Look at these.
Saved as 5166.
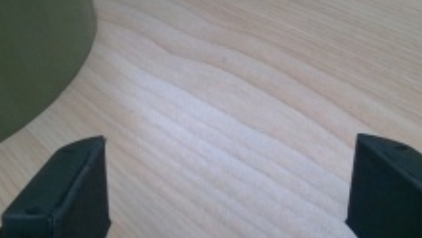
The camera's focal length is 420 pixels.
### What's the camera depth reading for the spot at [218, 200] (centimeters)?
14.0

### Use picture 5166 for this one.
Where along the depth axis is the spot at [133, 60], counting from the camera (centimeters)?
18.7

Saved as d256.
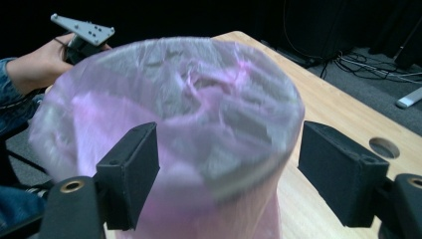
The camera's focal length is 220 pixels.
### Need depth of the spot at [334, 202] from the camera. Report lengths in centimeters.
7.6

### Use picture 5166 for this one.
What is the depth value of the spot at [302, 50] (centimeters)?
18.6

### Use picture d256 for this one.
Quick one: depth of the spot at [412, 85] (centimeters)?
159.3

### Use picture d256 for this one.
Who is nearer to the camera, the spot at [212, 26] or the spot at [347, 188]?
spot at [347, 188]

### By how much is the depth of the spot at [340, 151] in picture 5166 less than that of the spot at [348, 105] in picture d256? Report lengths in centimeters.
32.6

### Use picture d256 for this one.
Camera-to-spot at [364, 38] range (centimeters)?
186.8

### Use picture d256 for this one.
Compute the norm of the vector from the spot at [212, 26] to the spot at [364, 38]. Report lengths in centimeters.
135.9

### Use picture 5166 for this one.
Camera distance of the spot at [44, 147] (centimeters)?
15.8

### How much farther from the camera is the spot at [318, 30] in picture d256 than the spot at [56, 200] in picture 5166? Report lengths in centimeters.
144.4

